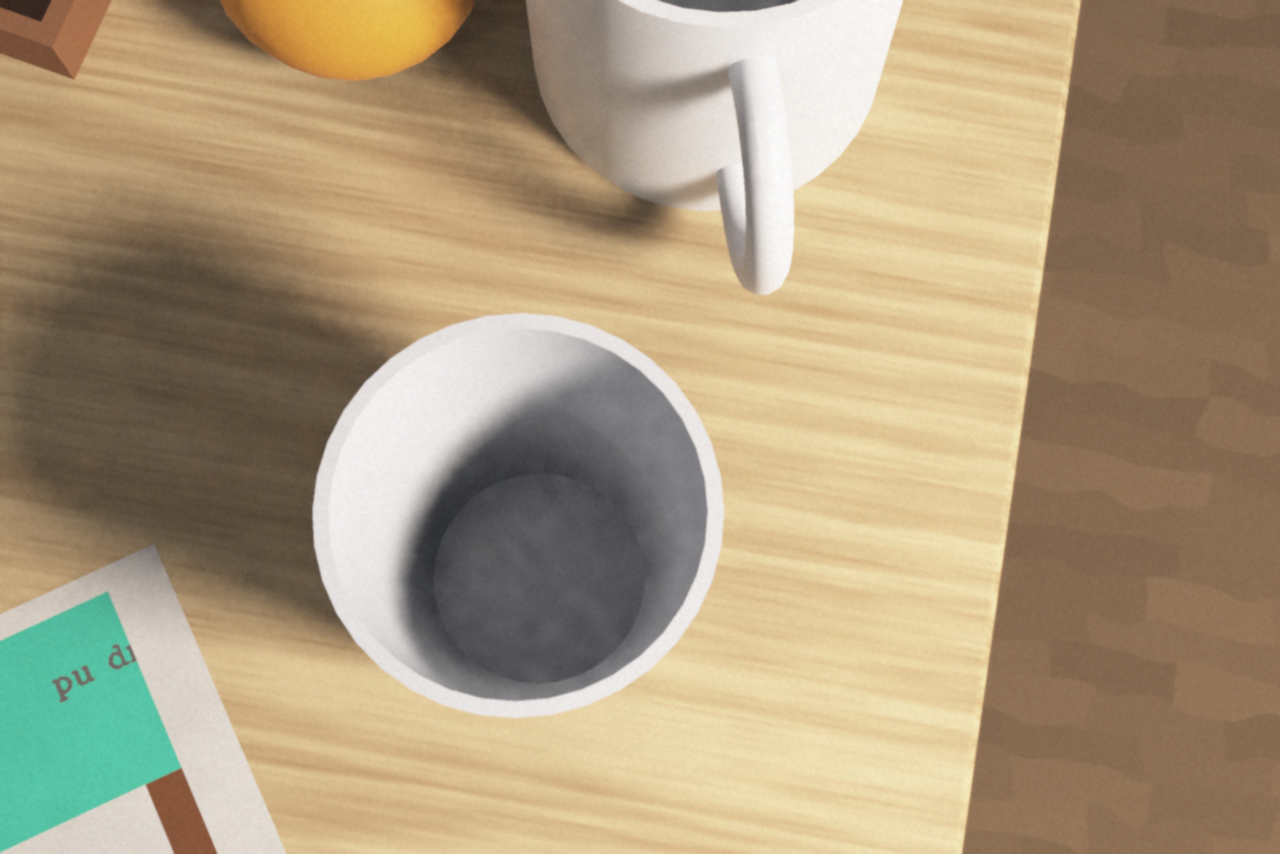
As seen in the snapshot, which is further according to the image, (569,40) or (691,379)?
(691,379)

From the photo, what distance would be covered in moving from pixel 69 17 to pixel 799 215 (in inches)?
7.10

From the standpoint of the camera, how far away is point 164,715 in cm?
45.3

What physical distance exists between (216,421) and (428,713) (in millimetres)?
86

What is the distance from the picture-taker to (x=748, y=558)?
0.462 m

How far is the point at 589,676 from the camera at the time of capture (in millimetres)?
415

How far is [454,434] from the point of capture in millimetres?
424

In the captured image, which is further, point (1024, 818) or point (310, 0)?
point (1024, 818)

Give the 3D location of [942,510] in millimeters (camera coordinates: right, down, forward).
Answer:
(71, 19, 464)

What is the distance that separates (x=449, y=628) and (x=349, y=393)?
0.203 ft

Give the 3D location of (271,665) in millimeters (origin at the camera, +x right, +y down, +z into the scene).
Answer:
(-84, 55, 456)

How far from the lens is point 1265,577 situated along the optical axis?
123.0cm

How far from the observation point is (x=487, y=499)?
46.1 centimetres

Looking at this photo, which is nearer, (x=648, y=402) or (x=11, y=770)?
(x=648, y=402)

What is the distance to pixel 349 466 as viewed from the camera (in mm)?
386

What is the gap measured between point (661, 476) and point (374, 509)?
60 millimetres

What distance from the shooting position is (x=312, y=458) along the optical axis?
46.7cm
